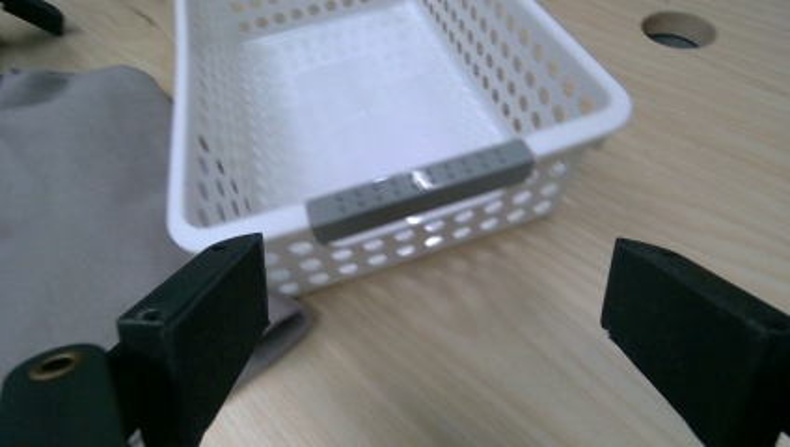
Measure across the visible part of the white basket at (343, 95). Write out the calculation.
Real size ≈ 16.1 cm
Opposite edges: (172, 147), (593, 147)
Apparent size = 593 - 172 = 421 px
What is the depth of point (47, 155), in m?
0.213
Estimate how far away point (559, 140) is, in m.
0.145
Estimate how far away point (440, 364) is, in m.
0.176
